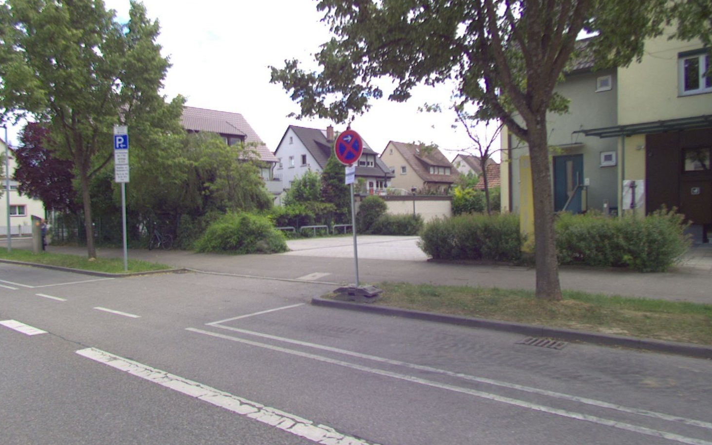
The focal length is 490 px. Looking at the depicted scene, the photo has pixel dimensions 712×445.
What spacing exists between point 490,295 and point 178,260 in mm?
11915

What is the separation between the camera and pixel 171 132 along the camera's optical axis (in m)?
19.3

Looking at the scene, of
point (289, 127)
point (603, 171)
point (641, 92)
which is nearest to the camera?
point (641, 92)

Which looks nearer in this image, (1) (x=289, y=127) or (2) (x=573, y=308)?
(2) (x=573, y=308)

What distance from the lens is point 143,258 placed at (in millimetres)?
18177

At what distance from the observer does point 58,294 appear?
10.0m

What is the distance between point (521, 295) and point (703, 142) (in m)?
11.7

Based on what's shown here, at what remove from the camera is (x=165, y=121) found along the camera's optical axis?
17.4 meters

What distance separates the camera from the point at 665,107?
658 inches

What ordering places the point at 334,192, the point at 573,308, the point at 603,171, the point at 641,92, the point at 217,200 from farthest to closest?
the point at 334,192 > the point at 217,200 > the point at 603,171 > the point at 641,92 > the point at 573,308

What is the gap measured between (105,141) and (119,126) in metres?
3.70

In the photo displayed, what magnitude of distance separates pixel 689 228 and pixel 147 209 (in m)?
19.7

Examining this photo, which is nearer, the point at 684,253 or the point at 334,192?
the point at 684,253

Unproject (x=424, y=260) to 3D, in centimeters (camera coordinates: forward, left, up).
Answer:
(1333, -180, -98)

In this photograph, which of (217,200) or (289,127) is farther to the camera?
(289,127)

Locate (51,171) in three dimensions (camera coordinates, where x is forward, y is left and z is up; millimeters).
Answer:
(24724, 16309, 2665)

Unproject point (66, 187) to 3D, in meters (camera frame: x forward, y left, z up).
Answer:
(25.28, 15.80, 1.83)

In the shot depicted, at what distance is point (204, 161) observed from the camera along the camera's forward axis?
17.8 m

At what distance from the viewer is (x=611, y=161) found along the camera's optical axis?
18.9m

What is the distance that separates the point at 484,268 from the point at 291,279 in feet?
14.9

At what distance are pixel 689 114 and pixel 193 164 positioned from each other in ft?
56.9

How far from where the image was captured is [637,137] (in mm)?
17208

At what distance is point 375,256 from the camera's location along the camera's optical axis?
1493 centimetres
